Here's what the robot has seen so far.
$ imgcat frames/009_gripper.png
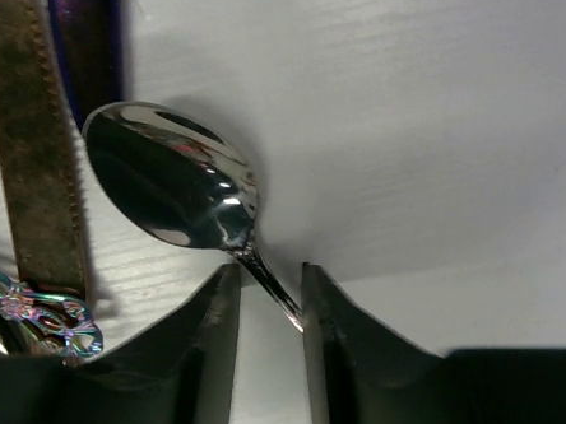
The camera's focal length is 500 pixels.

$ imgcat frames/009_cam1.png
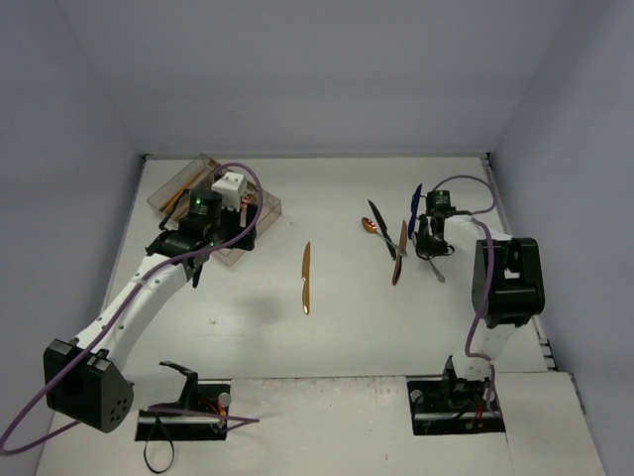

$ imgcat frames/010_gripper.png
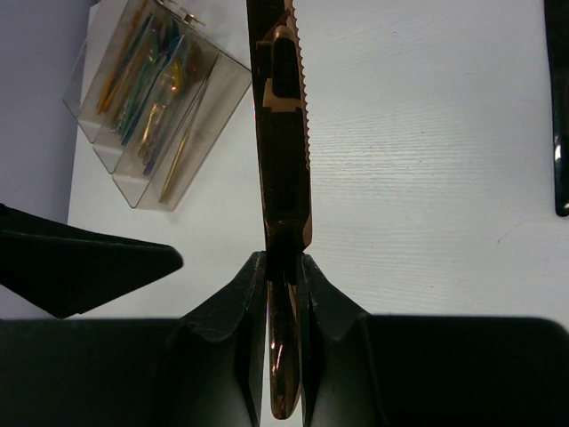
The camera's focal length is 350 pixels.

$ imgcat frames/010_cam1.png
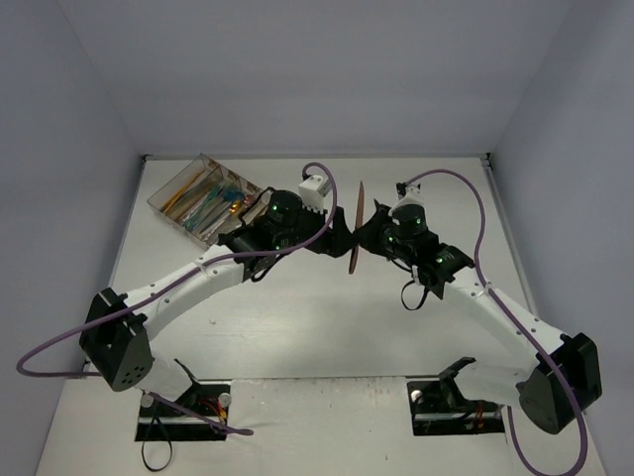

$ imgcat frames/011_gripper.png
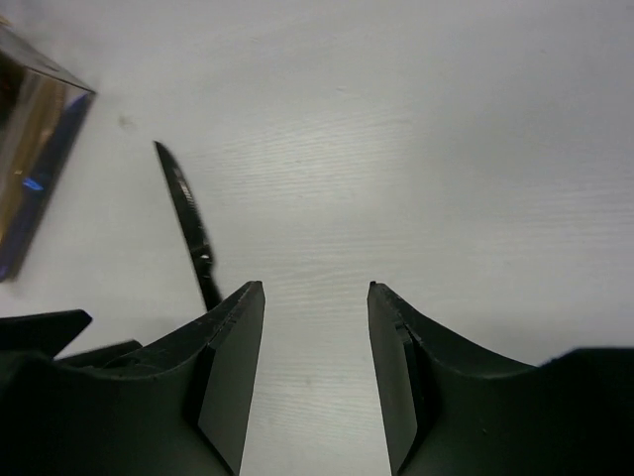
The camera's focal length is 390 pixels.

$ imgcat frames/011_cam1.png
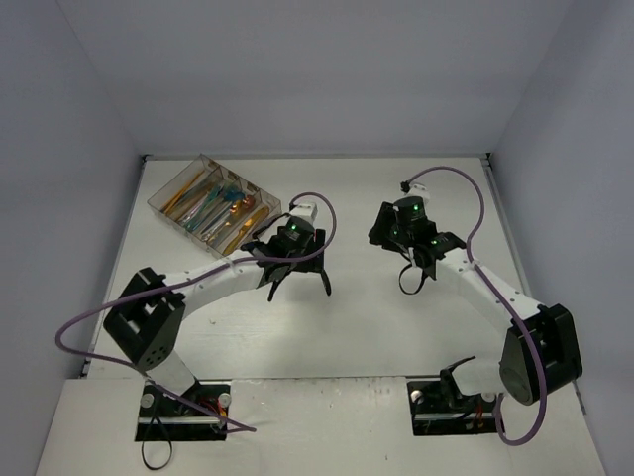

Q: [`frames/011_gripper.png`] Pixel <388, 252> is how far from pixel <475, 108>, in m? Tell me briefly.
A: The Euclidean distance from pixel <475, 108> to pixel <388, 252> measures 0.108 m.
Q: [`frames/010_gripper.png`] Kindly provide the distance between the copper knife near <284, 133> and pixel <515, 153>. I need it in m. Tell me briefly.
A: The real-world distance between the copper knife near <284, 133> and pixel <515, 153> is approximately 0.228 m.
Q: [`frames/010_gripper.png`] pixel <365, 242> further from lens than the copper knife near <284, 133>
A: Yes.
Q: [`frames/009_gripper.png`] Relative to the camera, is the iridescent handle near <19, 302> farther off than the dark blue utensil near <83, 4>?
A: Yes.
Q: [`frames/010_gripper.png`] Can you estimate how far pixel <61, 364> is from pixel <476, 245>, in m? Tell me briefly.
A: Pixel <476, 245> and pixel <61, 364> sit about 0.302 m from each other.
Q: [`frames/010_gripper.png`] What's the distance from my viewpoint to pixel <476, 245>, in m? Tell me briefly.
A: The range from the camera to pixel <476, 245> is 0.277 m.
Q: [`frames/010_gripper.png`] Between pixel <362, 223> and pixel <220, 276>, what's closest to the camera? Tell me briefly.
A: Of pixel <362, 223> and pixel <220, 276>, the camera is closer to pixel <362, 223>.
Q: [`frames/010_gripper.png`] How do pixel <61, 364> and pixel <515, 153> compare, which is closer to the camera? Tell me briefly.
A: Between pixel <61, 364> and pixel <515, 153>, the lens is nearest to pixel <61, 364>.
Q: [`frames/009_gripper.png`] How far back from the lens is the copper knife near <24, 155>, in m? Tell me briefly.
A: The camera is separated from the copper knife near <24, 155> by 0.128 m.
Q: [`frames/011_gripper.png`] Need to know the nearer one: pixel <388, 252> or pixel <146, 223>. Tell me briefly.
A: Of pixel <388, 252> and pixel <146, 223>, nearest the camera position is pixel <388, 252>.
